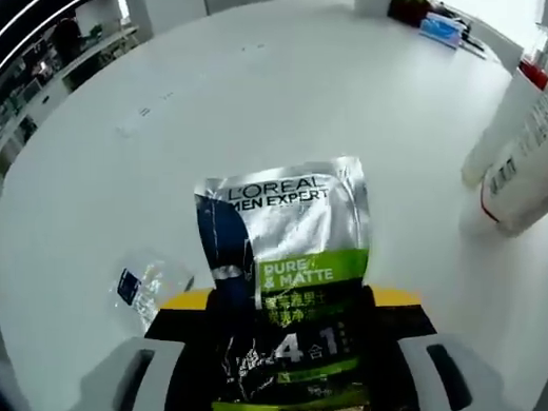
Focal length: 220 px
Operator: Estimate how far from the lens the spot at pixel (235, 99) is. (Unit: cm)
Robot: 23.0 centimeters
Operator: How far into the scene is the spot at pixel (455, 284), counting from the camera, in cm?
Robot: 11.1 centimeters
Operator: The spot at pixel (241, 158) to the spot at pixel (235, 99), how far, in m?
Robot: 0.096 meters
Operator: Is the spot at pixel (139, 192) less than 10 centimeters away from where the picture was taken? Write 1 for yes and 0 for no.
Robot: 0
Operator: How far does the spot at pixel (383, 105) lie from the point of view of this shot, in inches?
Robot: 8.3 inches
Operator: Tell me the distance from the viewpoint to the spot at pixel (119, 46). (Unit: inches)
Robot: 64.1 inches
